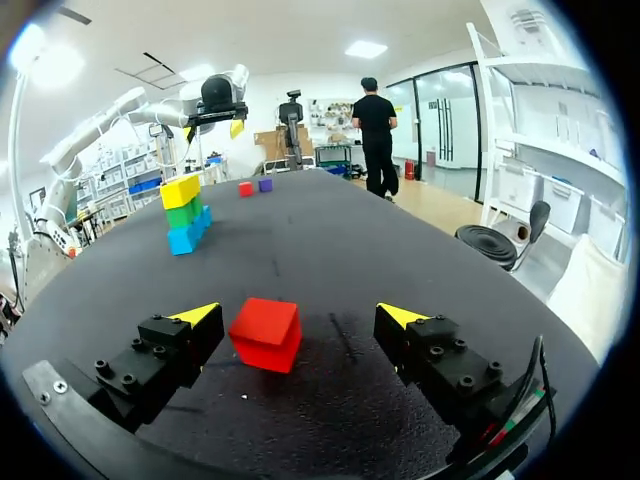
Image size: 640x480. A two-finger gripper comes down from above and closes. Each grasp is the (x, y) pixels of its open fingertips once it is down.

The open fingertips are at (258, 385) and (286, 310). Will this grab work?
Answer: Yes

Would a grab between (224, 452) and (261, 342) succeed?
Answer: No

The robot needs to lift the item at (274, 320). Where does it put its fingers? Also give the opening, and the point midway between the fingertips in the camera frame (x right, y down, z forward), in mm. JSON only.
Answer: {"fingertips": [[226, 321], [335, 358]], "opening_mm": 75, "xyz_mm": [-19, 63, 112]}

